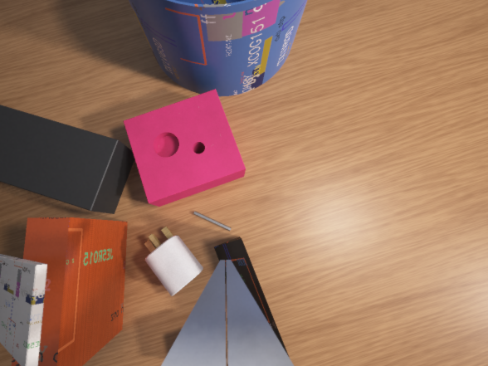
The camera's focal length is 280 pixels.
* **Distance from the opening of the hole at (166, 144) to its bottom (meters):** 0.011
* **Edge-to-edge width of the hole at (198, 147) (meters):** 0.012
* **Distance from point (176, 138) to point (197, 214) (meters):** 0.084
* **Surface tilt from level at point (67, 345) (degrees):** 90
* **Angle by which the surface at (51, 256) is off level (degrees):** 0
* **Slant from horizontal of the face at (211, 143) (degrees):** 0
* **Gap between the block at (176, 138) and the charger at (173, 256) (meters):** 0.023
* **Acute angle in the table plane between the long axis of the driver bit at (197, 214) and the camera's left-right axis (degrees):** 24
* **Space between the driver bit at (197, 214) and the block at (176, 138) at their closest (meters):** 0.018
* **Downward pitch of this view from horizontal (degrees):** 80
